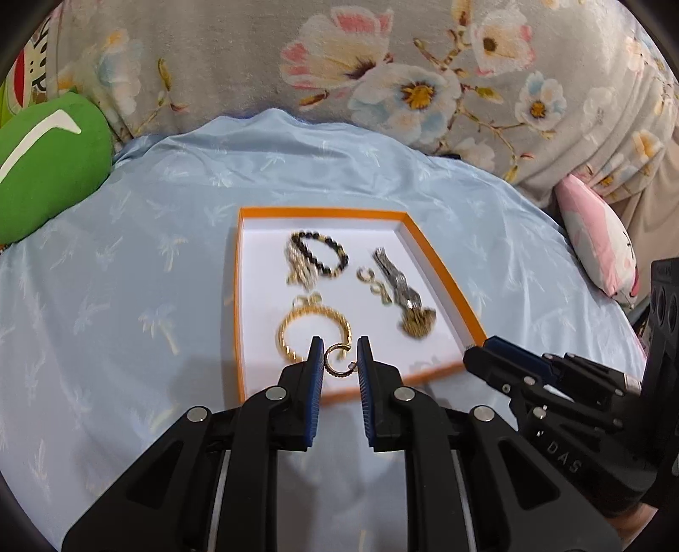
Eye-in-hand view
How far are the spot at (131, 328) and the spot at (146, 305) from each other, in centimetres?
roughly 2.8 centimeters
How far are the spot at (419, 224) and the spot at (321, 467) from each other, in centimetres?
roughly 32.7 centimeters
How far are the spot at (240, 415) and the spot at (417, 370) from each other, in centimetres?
roughly 17.4 centimeters
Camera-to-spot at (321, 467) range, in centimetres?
roughly 13.9 centimeters
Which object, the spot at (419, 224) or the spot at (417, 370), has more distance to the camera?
the spot at (419, 224)
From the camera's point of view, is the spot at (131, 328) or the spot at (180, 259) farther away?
the spot at (180, 259)
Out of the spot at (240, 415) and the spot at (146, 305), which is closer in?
the spot at (240, 415)
